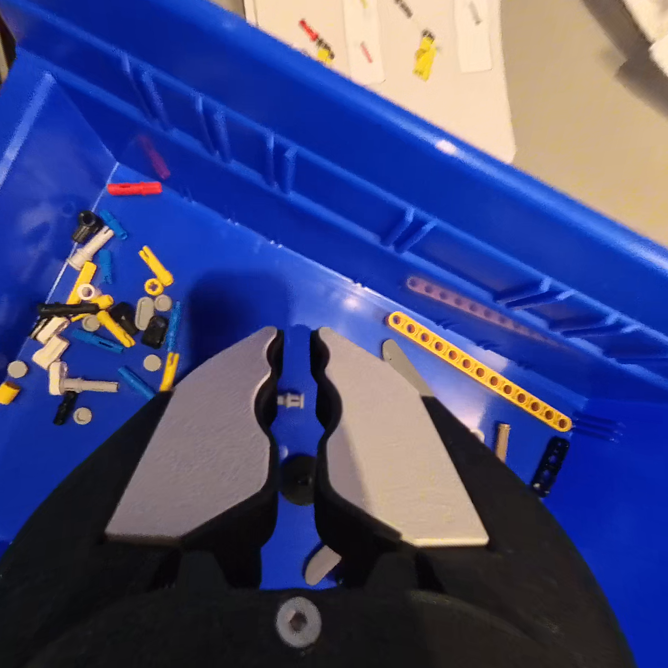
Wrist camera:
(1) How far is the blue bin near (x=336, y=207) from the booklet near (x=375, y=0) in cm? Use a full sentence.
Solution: The straight-line distance between the blue bin near (x=336, y=207) and the booklet near (x=375, y=0) is 13.5 cm.
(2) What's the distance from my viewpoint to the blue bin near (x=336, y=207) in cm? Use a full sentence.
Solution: Measured from the camera, the blue bin near (x=336, y=207) is 13.6 cm away.
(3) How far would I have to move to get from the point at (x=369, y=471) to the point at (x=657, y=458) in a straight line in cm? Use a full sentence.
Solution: Taking depth into account, the point at (x=369, y=471) and the point at (x=657, y=458) are 15.7 cm apart.
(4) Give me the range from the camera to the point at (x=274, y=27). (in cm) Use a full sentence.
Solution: Relative to the camera, the point at (x=274, y=27) sits at a depth of 19.3 cm.
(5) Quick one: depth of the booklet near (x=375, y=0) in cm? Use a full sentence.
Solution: The booklet near (x=375, y=0) is at a depth of 19.9 cm.
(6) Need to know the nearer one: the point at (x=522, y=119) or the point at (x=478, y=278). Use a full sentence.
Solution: From the camera's viewpoint, the closer of the point at (x=522, y=119) and the point at (x=478, y=278) is the point at (x=478, y=278).
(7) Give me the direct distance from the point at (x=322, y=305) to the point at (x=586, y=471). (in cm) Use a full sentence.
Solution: distance from the point at (x=322, y=305) to the point at (x=586, y=471) is roughly 14.8 cm
